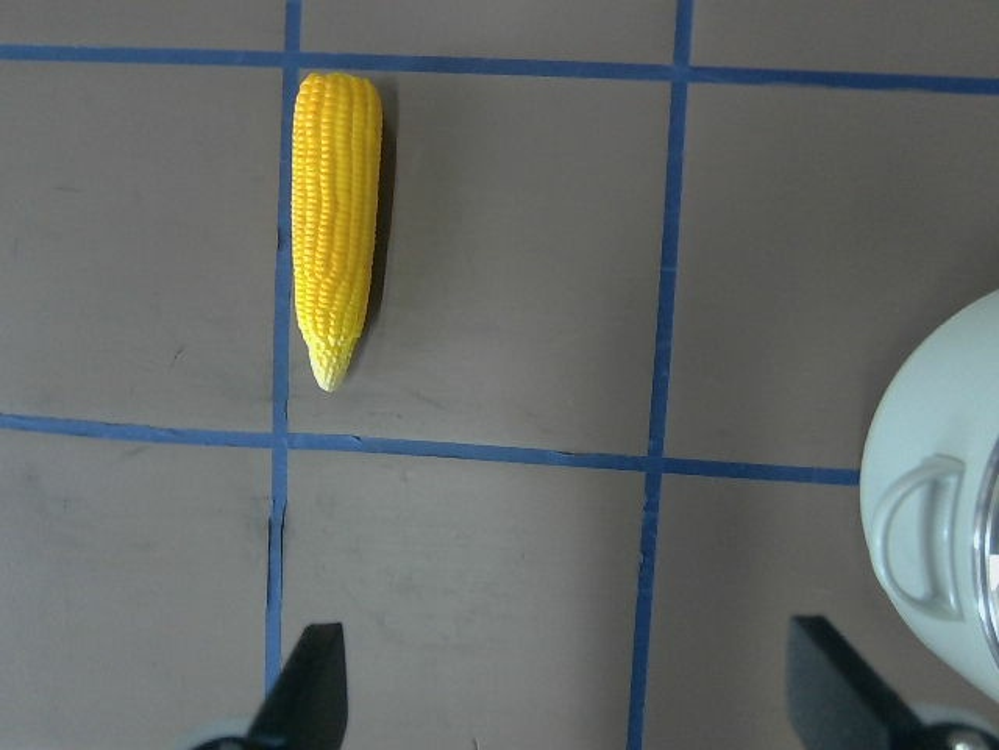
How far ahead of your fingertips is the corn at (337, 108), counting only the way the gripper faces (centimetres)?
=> 26.4
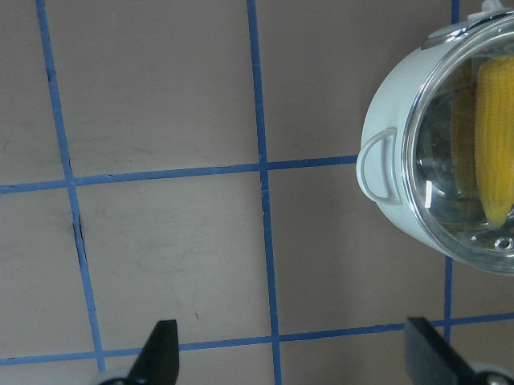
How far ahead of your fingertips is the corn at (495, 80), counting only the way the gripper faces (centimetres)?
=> 22.5
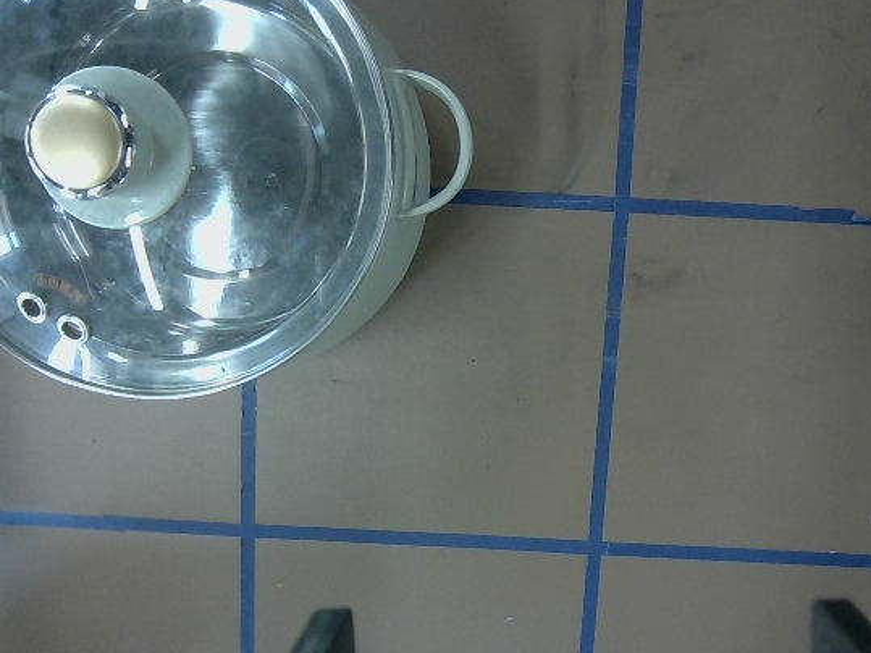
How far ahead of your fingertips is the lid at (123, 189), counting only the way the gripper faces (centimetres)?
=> 16.4
